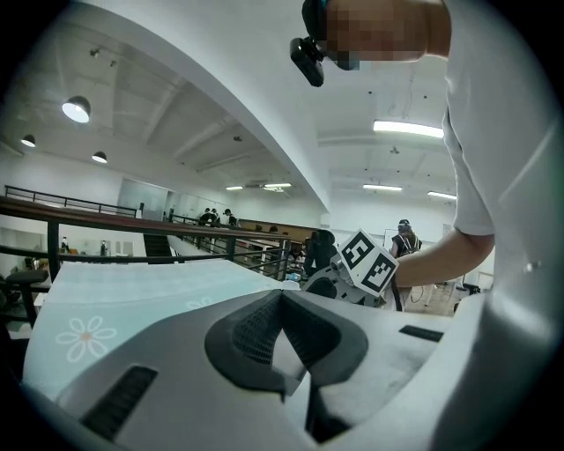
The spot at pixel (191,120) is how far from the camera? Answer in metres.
~2.69 metres

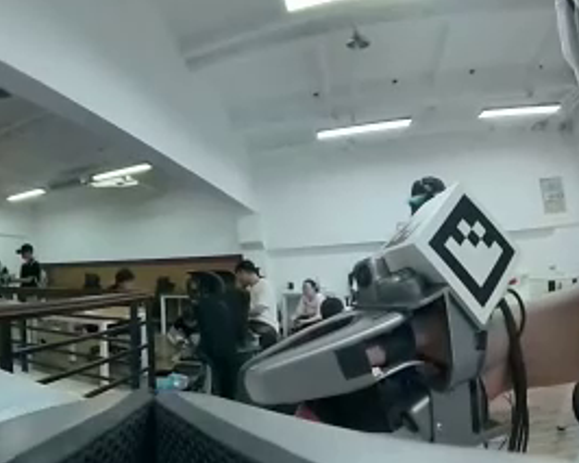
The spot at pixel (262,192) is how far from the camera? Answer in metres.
~6.01 metres

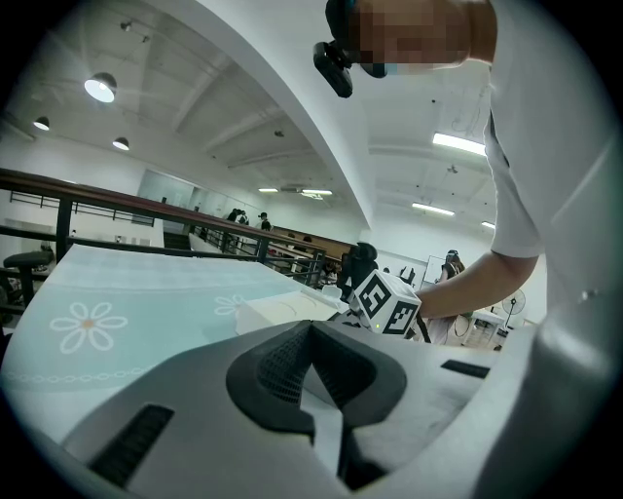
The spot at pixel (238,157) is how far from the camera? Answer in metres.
~4.89 metres

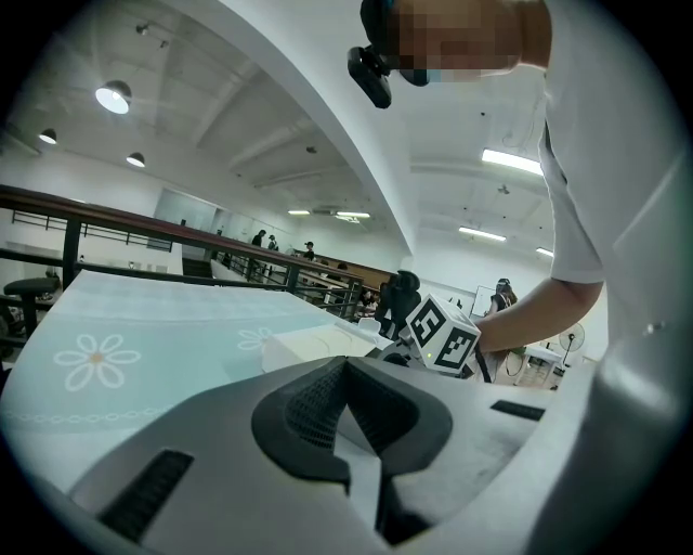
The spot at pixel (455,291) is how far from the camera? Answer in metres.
~4.78 metres

